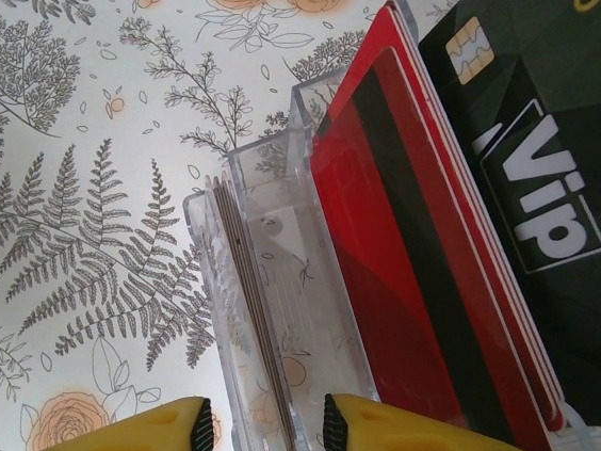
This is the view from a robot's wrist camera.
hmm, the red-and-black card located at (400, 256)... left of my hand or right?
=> right
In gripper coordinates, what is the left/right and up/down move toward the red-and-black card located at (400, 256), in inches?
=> 1.2 in right and 1.3 in up
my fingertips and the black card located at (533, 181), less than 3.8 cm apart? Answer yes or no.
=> no
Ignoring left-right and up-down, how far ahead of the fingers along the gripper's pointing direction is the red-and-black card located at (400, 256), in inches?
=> 0.6 in
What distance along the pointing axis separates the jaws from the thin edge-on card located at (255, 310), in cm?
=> 3.2 cm
